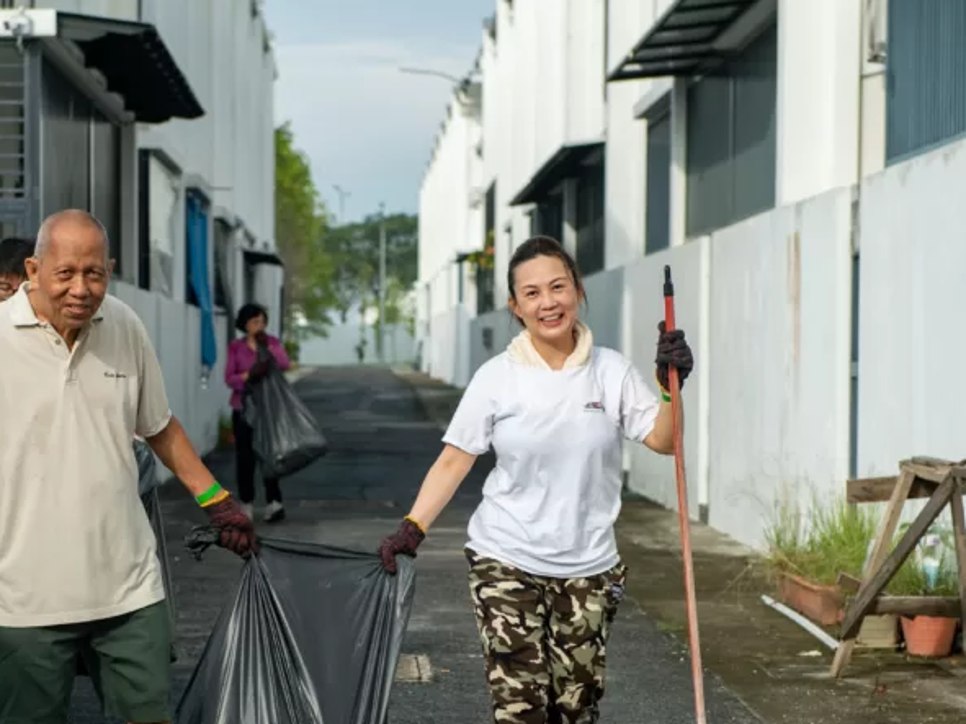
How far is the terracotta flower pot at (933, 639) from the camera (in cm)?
946.9
